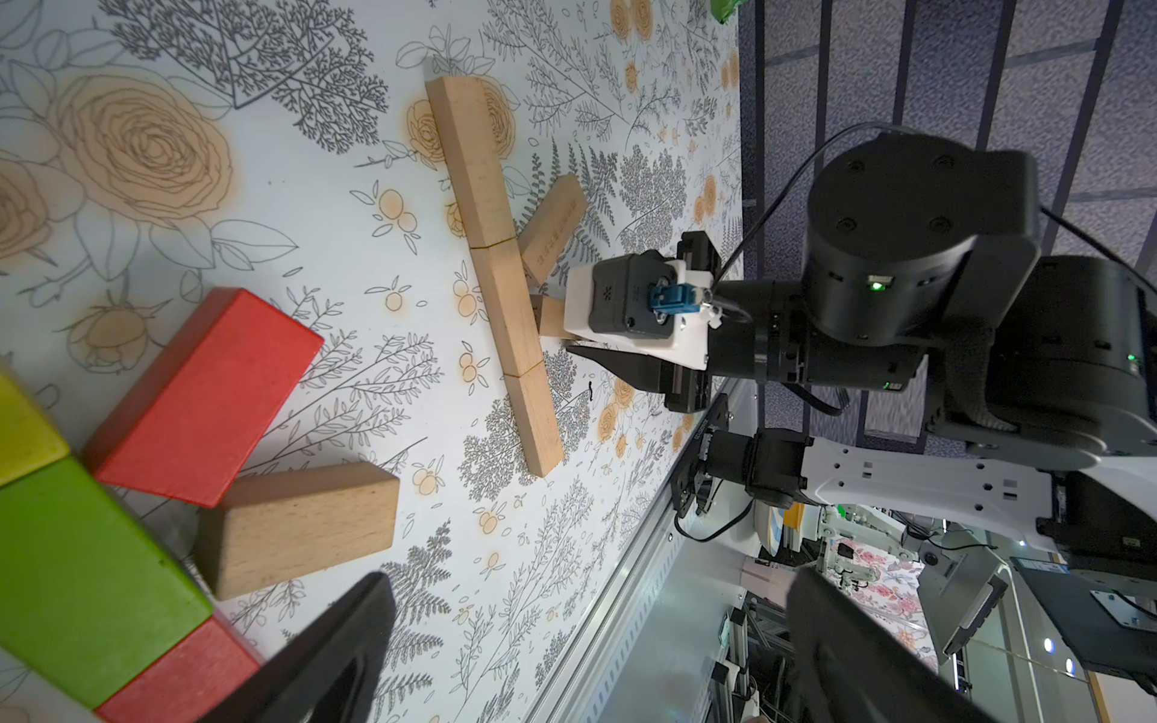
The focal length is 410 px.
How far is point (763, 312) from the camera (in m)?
0.239
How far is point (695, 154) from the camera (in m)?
0.467
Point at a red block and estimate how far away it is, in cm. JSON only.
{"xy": [175, 443], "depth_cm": 11.7}
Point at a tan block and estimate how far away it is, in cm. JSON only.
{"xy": [291, 523], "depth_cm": 14.4}
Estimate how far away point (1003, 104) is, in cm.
49.1
